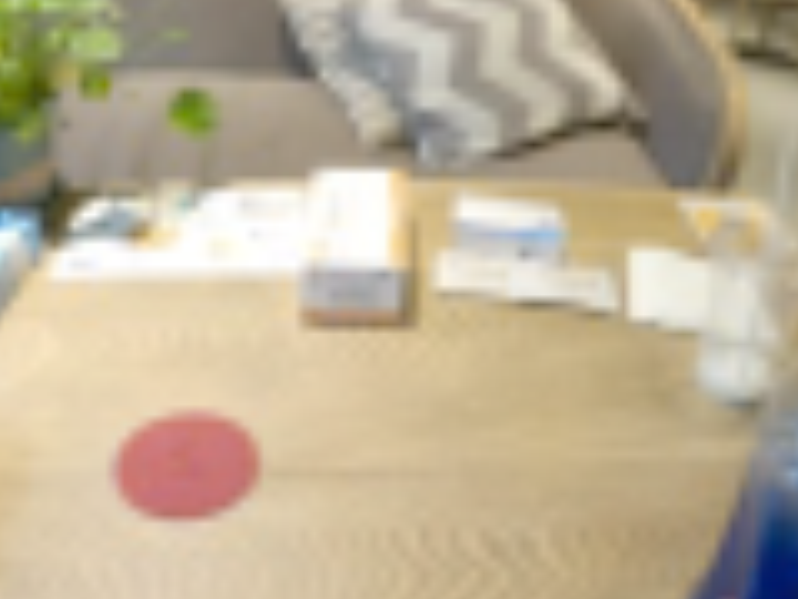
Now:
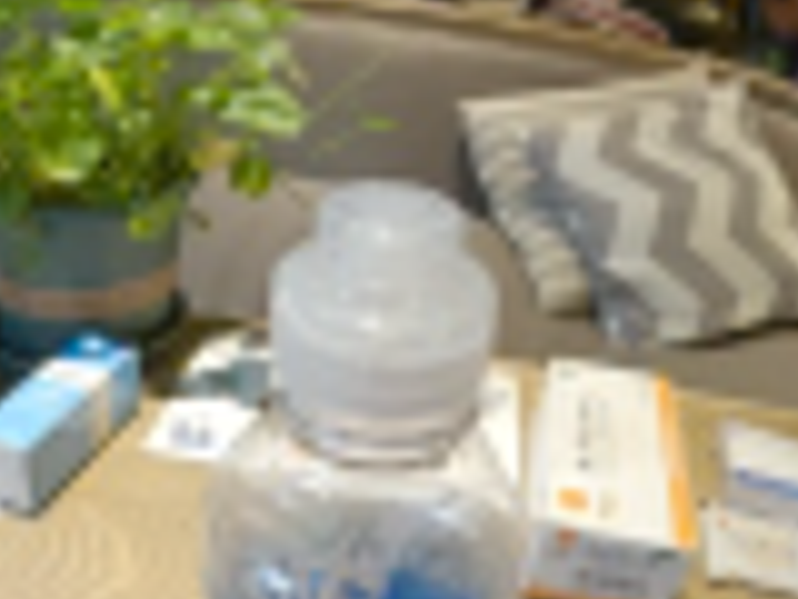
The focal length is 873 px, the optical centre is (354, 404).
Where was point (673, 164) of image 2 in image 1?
[462, 9]
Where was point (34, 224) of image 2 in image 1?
out of view
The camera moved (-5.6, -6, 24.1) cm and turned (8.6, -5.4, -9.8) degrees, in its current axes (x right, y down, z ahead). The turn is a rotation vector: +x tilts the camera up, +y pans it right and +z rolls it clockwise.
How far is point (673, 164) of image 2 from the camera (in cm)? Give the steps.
Match in image 1: (462, 9)
Lens distortion: too large to triangulate
Depth by eye ≈ 117.2 cm
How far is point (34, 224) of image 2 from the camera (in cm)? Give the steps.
Match in image 1: out of view, so can't triangulate
Depth by eye ≈ 46.7 cm
